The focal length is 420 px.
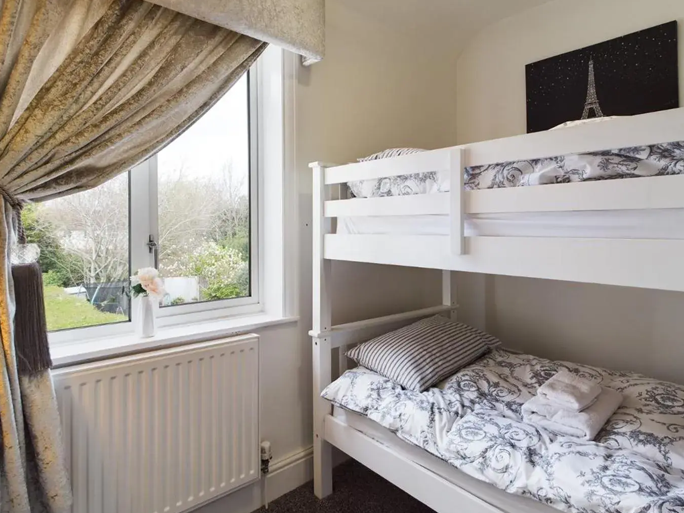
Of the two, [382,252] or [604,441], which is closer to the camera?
[604,441]

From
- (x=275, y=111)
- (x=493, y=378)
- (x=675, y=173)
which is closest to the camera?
(x=675, y=173)

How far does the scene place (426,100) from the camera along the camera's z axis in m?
2.61

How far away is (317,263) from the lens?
1958mm

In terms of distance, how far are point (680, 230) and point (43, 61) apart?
189 centimetres

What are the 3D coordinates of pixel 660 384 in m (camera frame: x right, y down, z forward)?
(1.24, 0.50, 1.49)

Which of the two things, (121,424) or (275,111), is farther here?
(275,111)

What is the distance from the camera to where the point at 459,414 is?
4.73ft

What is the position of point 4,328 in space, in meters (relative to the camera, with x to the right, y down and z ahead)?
(-0.94, 0.20, 1.35)

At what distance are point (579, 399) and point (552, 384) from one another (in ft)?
0.40

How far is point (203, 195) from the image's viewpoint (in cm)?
201

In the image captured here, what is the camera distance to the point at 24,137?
137cm

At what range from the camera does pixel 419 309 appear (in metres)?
2.49

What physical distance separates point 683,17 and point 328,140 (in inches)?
67.9

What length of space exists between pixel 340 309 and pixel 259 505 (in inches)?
37.3

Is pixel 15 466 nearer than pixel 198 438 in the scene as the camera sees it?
Yes

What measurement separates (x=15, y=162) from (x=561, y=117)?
2.27 m

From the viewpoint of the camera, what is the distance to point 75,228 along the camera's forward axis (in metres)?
1.73

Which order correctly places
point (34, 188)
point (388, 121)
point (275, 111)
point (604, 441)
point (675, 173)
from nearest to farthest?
point (675, 173)
point (604, 441)
point (34, 188)
point (275, 111)
point (388, 121)

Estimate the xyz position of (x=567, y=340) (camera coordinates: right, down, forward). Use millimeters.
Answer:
(1216, 449, 2128)

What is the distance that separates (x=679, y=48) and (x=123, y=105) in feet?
7.49

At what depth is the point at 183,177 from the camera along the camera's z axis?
1.95 metres

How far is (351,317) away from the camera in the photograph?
2291 millimetres
